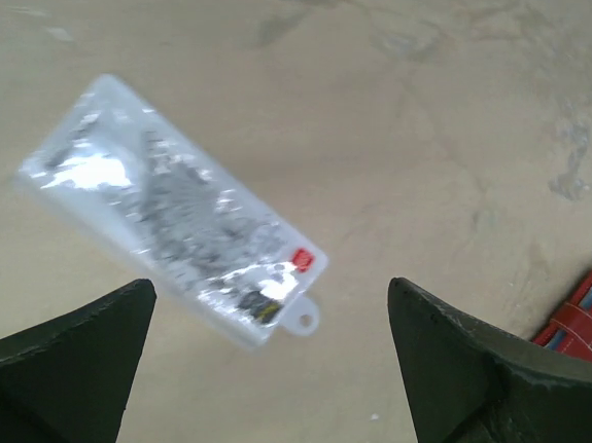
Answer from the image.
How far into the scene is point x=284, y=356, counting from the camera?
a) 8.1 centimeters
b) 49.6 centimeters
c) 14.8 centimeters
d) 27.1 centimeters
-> d) 27.1 centimeters
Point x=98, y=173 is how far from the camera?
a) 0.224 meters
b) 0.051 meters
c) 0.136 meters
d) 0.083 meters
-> a) 0.224 meters
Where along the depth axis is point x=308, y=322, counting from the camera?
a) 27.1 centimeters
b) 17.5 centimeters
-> a) 27.1 centimeters
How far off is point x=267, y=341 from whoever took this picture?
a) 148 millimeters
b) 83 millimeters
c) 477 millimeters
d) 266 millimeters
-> d) 266 millimeters
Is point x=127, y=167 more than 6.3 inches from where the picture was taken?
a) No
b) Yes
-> b) Yes
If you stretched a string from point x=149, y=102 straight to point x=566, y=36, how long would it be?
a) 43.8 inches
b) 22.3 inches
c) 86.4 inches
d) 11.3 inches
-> d) 11.3 inches
